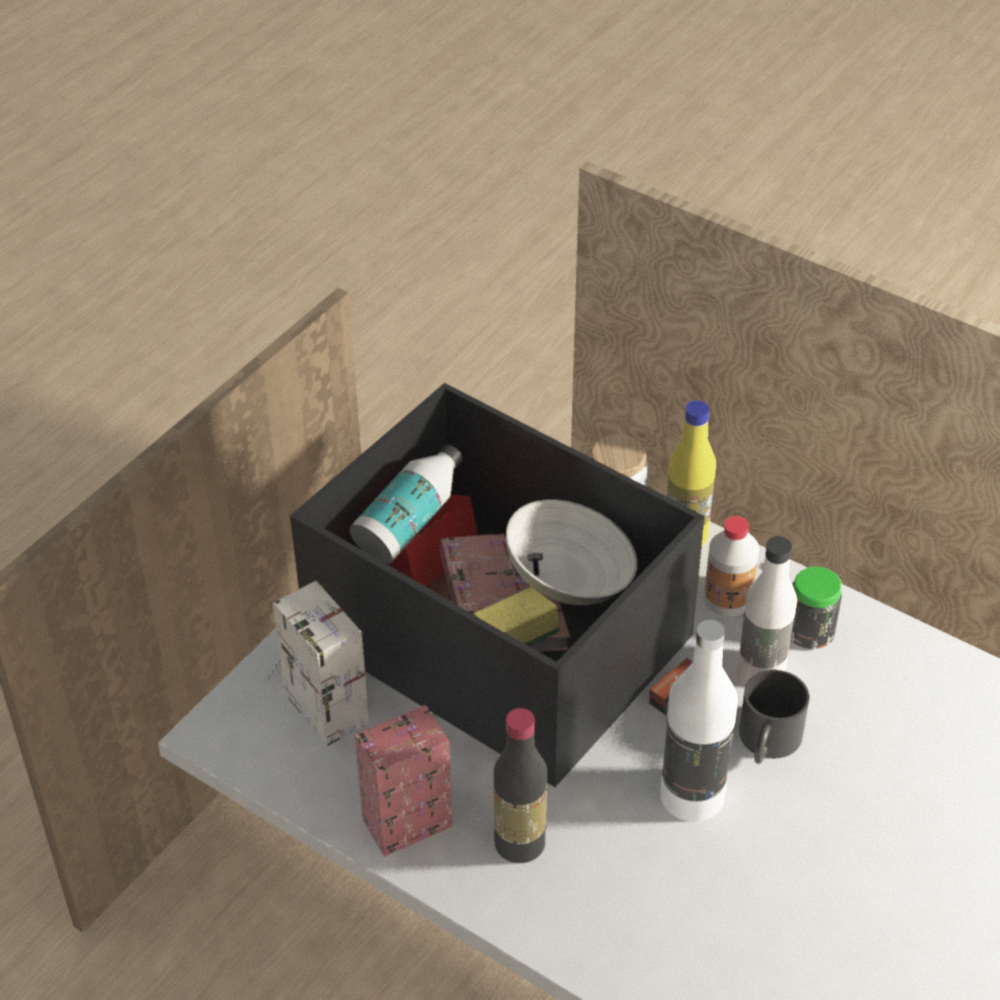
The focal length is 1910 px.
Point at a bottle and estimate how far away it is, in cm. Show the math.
Location: (768, 614)
Edge pixels: (745, 607), (793, 614)
Size in the image = sqrt((793 - 745)**2 + (614 - 607)**2) = 49 px
True size ~ 5.8 cm
Depth = focal length * true size / size in the image = 1910 * 5.8 / 49 = 226.1 cm
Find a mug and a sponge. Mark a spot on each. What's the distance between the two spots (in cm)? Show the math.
Mug: at (773, 714), depth ~ 235.9 cm
Sponge: at (523, 616), depth ~ 224.8 cm
Offset across the image ~ 33.5 cm
Depth offset = 235.9 - 224.8 = 11.1 cm
Total distance = sqrt(offset across the image**2 + depth offset**2) = sqrt(33.5**2 + 11.1**2) = 35.3 cm
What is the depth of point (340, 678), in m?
2.26
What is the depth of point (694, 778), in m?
2.19
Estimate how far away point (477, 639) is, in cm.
220.0
